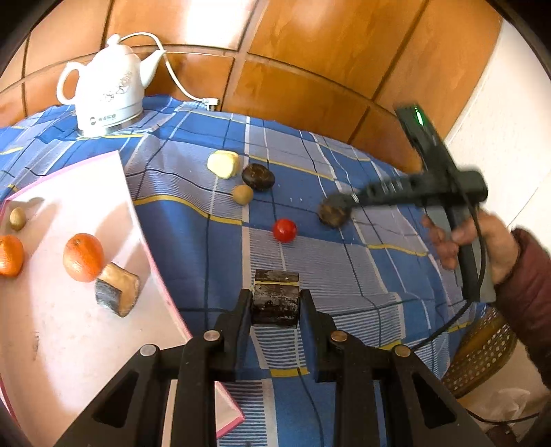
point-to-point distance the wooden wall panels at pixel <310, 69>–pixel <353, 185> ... 32.4 centimetres
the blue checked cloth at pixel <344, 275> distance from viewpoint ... 23.2 centimetres
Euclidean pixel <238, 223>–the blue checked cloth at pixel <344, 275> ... 13.4 centimetres
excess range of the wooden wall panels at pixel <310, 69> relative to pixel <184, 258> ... 23.3 centimetres
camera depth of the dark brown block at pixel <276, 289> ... 11.1 centimetres
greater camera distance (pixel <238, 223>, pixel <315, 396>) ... Pixel <238, 223>
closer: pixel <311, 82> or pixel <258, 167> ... Pixel <258, 167>
